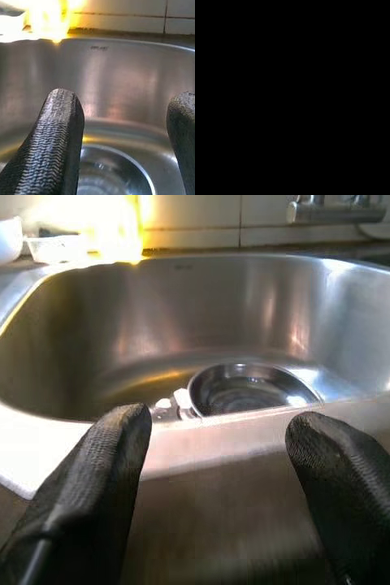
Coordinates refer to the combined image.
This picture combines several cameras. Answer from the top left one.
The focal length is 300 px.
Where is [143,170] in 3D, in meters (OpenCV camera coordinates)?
(0.062, 0.098, 0.405)

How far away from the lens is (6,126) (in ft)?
1.790

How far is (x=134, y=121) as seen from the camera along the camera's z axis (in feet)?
1.871

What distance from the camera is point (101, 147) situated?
1.447ft

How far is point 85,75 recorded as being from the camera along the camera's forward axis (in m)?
0.562

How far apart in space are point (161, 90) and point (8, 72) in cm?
27.4

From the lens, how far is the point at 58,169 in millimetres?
63

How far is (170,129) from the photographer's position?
103 mm

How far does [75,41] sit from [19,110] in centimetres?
16.4

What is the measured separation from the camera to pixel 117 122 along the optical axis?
57.8 centimetres

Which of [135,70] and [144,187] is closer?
[144,187]

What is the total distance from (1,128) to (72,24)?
0.795 feet

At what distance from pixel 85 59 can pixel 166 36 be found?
6.22 inches

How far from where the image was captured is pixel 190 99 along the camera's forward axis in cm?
9.2

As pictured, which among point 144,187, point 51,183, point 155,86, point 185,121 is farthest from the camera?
point 155,86

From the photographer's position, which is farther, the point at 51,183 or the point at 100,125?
the point at 100,125

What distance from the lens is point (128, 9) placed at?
0.562 metres

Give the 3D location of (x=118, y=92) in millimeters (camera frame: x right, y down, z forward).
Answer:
(39, -9, 563)

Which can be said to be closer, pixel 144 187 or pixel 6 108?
pixel 144 187

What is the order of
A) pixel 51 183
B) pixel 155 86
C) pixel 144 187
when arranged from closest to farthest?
pixel 51 183 → pixel 144 187 → pixel 155 86

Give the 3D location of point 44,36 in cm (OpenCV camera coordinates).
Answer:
(-10.0, -11.3, 54.4)

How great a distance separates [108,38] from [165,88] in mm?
138

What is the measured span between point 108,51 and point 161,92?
122mm
